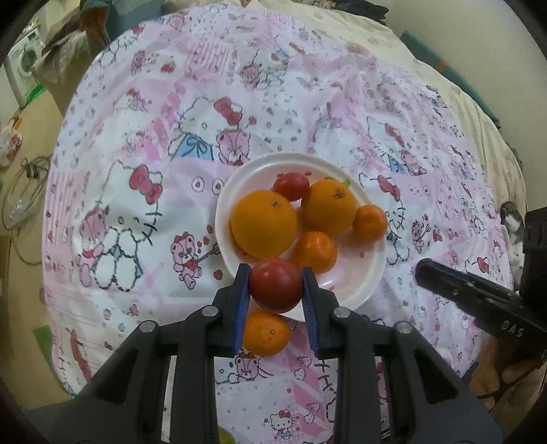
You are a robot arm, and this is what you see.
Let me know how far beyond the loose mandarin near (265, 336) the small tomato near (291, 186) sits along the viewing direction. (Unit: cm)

5.9

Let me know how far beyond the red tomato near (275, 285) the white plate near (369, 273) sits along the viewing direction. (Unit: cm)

11.7

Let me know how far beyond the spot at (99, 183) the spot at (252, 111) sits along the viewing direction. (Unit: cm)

10.5

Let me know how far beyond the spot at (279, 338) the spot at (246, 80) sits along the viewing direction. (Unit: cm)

16.6

